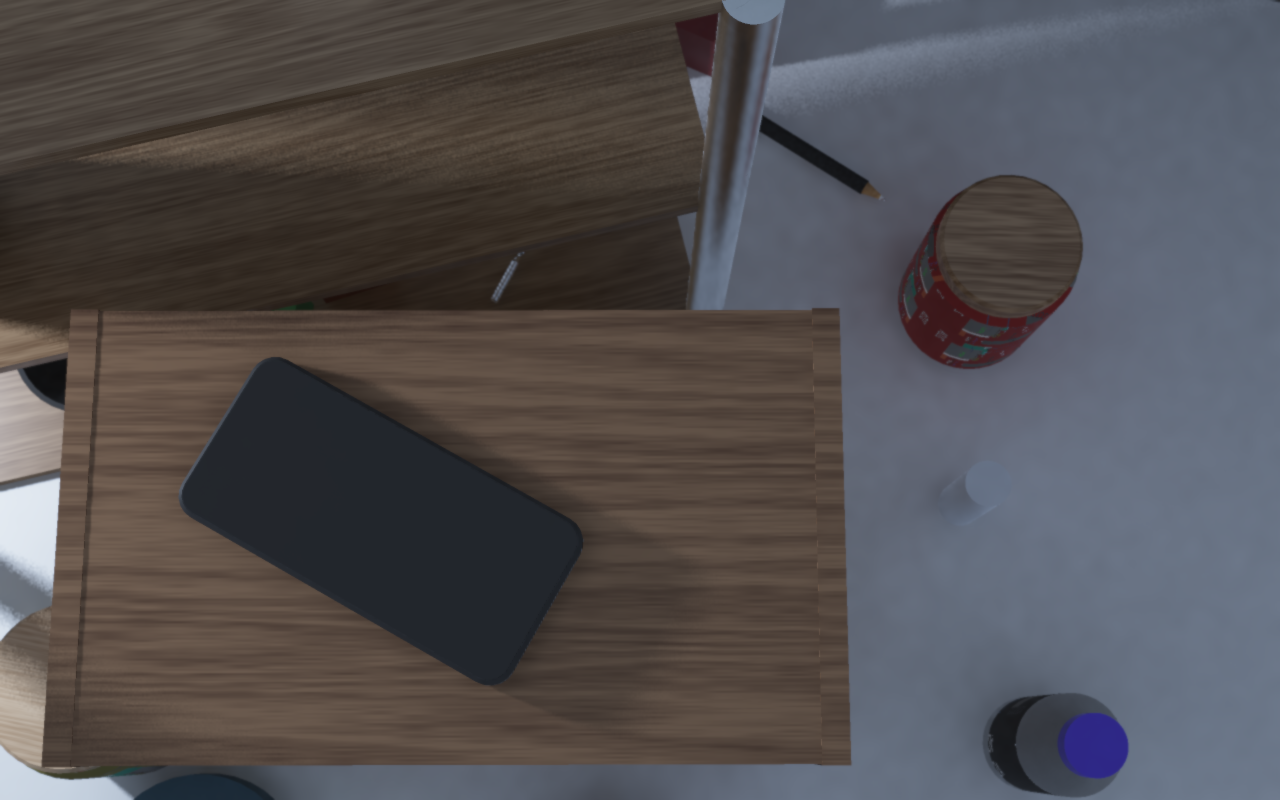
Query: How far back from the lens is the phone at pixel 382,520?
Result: 62.4 cm
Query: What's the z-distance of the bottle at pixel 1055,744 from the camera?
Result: 80.5 cm
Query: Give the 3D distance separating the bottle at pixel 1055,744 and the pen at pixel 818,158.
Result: 36.2 cm
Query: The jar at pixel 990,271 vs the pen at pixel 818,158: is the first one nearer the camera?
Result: Yep
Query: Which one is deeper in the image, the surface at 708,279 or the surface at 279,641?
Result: The surface at 708,279
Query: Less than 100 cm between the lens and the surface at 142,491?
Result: Yep
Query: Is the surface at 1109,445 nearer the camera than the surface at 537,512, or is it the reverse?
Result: The surface at 537,512
